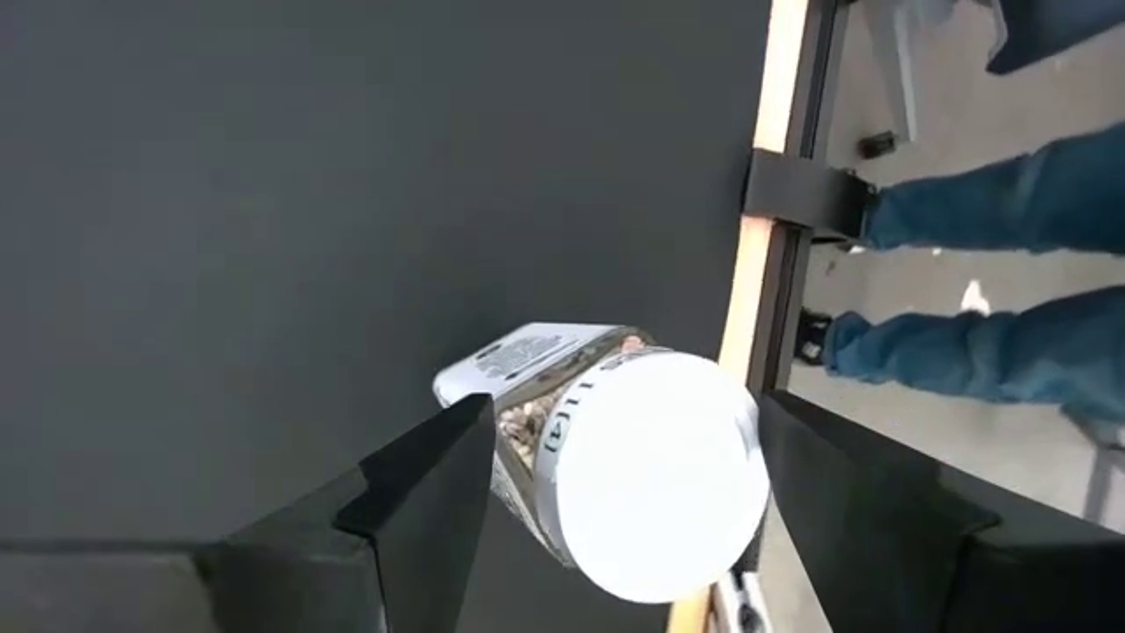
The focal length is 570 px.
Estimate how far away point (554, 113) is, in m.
0.187
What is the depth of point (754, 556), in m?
0.221
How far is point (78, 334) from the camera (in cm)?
16.0
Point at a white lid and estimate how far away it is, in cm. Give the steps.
Position in the image: (651, 475)
Edges: (631, 355), (670, 600)
Apparent span = √((670 − 631)² + (600 − 355)²) = 248 px
True span ≈ 4.1 cm
Distance from the camera = focal length × true span / apparent span = 570 × 4.1 / 248 = 9.4 cm
